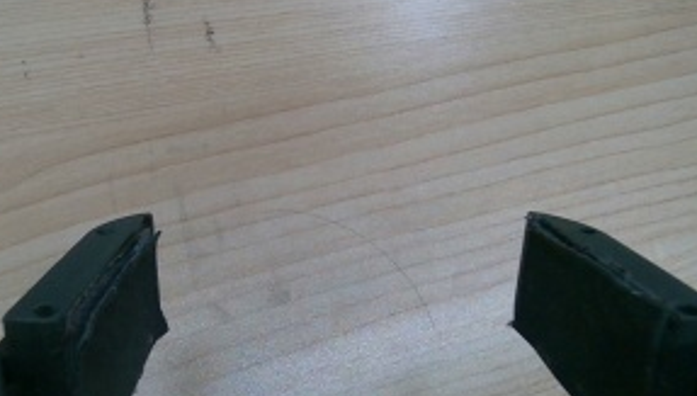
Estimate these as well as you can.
1. Which one is more in the foreground, pixel (134, 251) or pixel (613, 42)?
Pixel (134, 251)
2. How far into the scene is pixel (210, 353), counting from the camera (cm)?
12.8 centimetres
3. Estimate how far pixel (273, 241) lies from pixel (304, 81) in the physical scene. Give it in cm.
6.2 centimetres
4. Taking pixel (569, 343) as the reference, how far behind it is pixel (273, 241) in depth (cm)?
5.8 centimetres
5. Distance of pixel (304, 81) from the lens (cm)?
17.9 centimetres
6. Along the viewing direction, how far away is pixel (528, 61) (cm)?
19.9 centimetres
